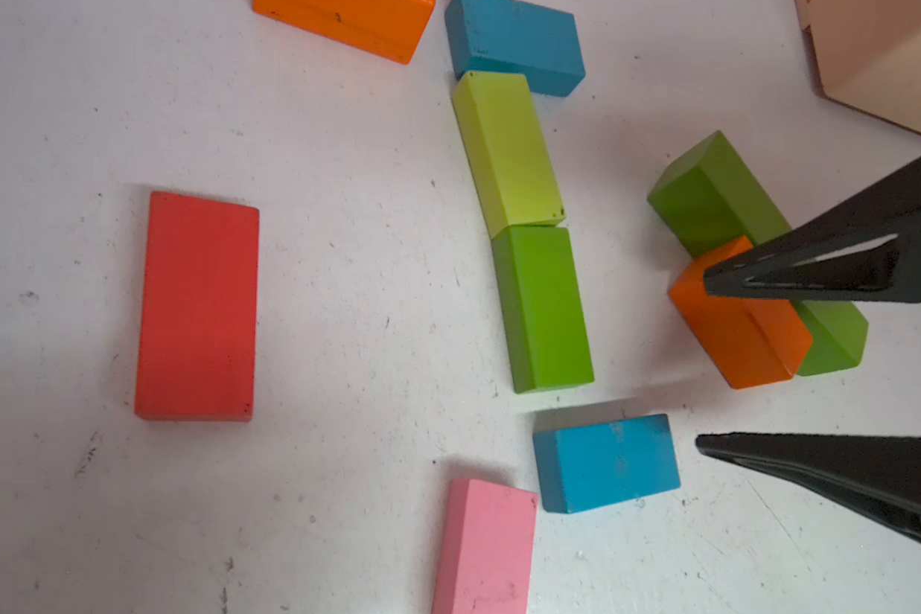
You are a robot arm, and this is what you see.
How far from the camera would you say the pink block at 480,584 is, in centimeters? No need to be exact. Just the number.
16

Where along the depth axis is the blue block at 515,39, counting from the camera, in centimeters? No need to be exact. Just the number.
21

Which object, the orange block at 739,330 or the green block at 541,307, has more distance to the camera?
orange block

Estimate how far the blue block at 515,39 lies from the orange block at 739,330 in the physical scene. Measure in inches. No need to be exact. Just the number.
6

